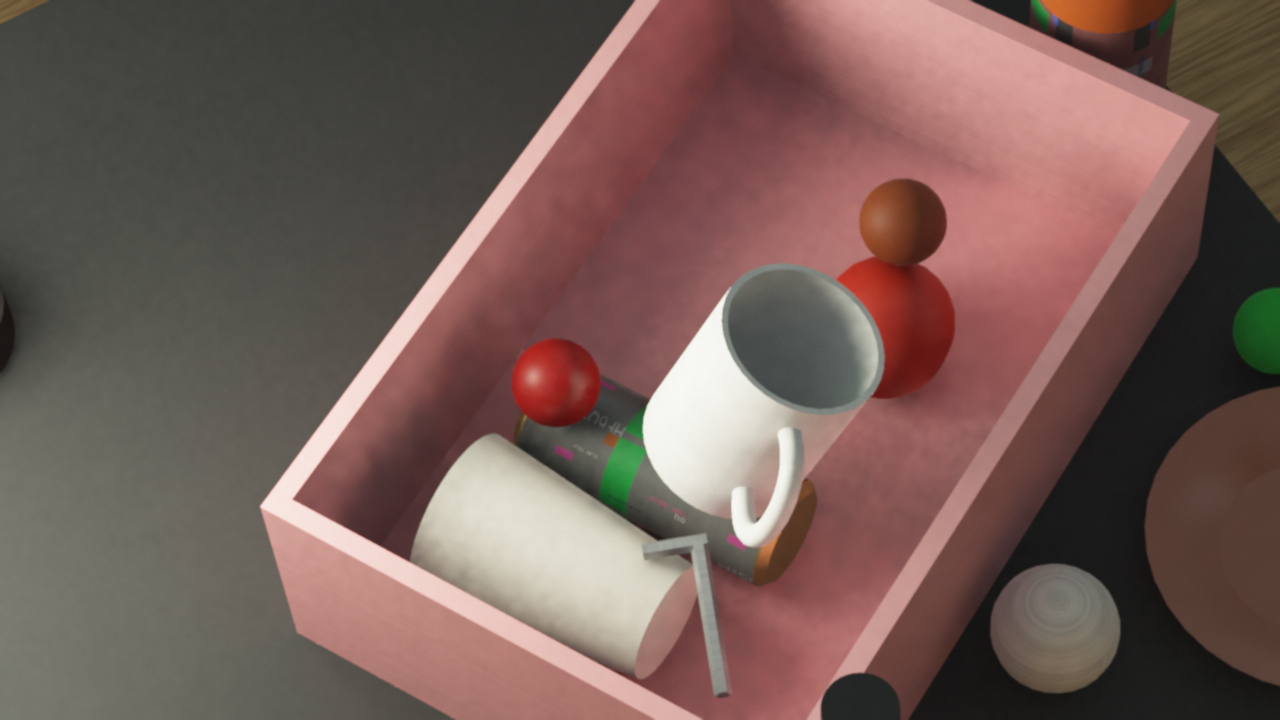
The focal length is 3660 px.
As the crow flies, the hex key at (705, 601) to the ball at (1055, 628) is 0.15 m.
In this image, the depth of the ball at (1055, 628) is roughly 1.58 m.
The 3D distance between point (645, 103) and the mug at (744, 425) comes to 0.24 m.
The hex key at (705, 601) lies at roughly 1.58 m from the camera.
distance from point (739, 23) to point (1181, 59) is roughly 0.81 m
As the crow flies, point (465, 58) to point (773, 598) is 0.34 m.
The z-distance from the camera to the mug at (744, 425) is 1.55 m.
